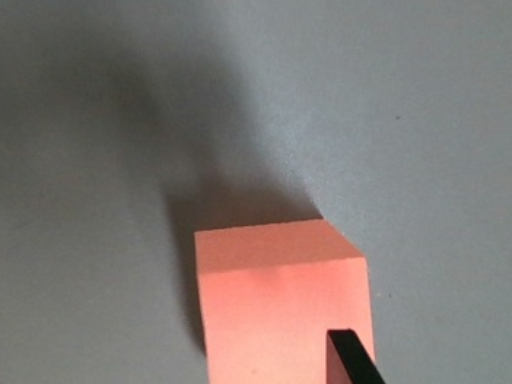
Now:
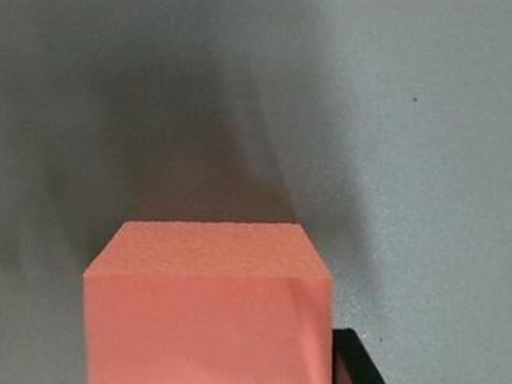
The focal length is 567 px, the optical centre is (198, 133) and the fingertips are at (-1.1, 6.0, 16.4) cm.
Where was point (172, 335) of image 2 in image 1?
[261, 311]
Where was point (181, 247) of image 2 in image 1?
[250, 246]
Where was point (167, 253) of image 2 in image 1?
[242, 252]
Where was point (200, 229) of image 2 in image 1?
[255, 232]
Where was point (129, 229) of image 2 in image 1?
[202, 238]
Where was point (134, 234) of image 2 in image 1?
[209, 241]
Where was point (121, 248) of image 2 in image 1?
[208, 253]
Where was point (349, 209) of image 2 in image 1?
[358, 203]
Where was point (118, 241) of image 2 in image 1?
[202, 248]
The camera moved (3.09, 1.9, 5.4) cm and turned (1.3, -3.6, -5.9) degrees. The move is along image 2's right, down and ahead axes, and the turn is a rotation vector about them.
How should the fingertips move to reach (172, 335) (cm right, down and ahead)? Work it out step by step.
In image 1: (261, 311)
Lens distortion: small
Without the rotation = (261, 311) rotated by (-1.3, 3.6, 5.9) degrees = (278, 334)
Shift in x = 278 - 172 = 106 px
Pixels from centre = 278 - 198 = 80 px
Depth = (focal length * move right - pixels from centre * move ahead) / shift = (567 * 3.09 - 80 * 5.4) / 106 = (1752.03 - 432) / 106 = 1320.03 / 106 = 12.5 cm
Right of the camera = (x - centre x) * depth / focal length = (172 - 198) * 12.5 / 567 = -0.6 cm
Down from the camera = (y - centre y) * depth / focal length = (335 - 133) * 12.5 / 567 = 4.5 cm
From the fingertips = (right, down, depth) - fingertips = (-0.6, 4.5, 12.5) - (-1.1, 6.0, 16.4) = (0.5, -1.5, -3.9) cm
Between the fingers? no
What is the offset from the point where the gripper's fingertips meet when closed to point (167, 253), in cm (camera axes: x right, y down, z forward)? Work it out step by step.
In image 1: (242, 252)
Lens distortion: small
Without the rotation = (242, 252) rotated by (-1.3, 3.6, 5.9) degrees = (265, 272)
Shift in x = 265 - 167 = 98 px
Pixels from centre = 265 - 198 = 67 px
Depth = (focal length * move right - pixels from centre * move ahead) / shift = (567 * 3.09 - 67 * 5.4) / 98 = (1752.03 - 361.8) / 98 = 1390.23 / 98 = 14.2 cm
Right of the camera = (x - centre x) * depth / focal length = (167 - 198) * 14.2 / 567 = -0.8 cm
Down from the camera = (y - centre y) * depth / focal length = (253 - 133) * 14.2 / 567 = 3.0 cm
From the fingertips = (right, down, depth) - fingertips = (-0.8, 3.0, 14.2) - (-1.1, 6.0, 16.4) = (0.3, -3.0, -2.2) cm
Between the fingers? no
